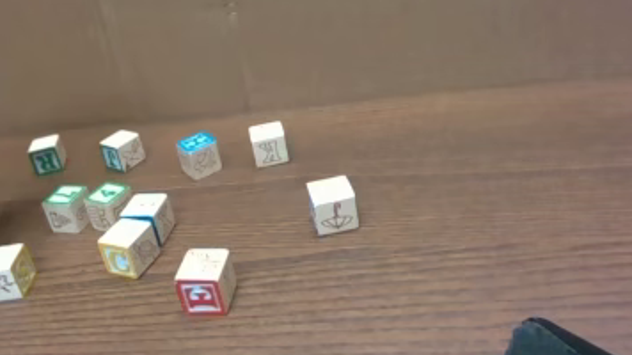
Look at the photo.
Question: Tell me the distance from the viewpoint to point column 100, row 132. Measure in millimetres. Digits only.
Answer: 664

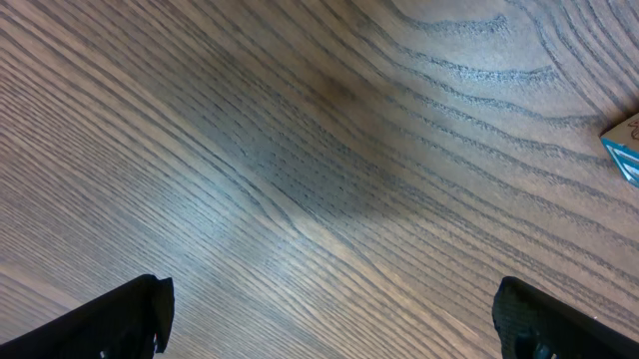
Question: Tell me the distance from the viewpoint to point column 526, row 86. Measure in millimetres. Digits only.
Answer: 134

